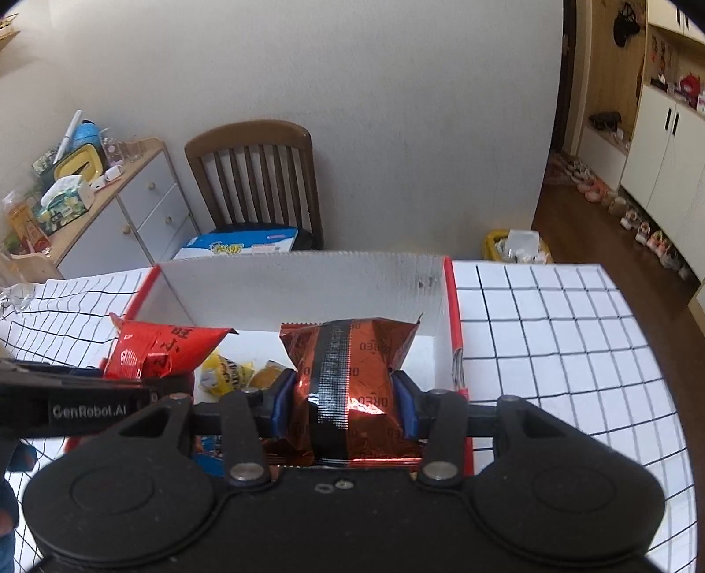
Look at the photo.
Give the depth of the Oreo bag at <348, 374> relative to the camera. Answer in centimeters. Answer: 11.5 cm
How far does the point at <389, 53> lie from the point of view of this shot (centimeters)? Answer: 70.2 cm
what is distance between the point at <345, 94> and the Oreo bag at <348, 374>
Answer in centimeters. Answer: 91.9 cm
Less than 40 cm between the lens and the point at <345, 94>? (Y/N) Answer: N
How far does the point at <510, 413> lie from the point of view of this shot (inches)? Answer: 3.1 in
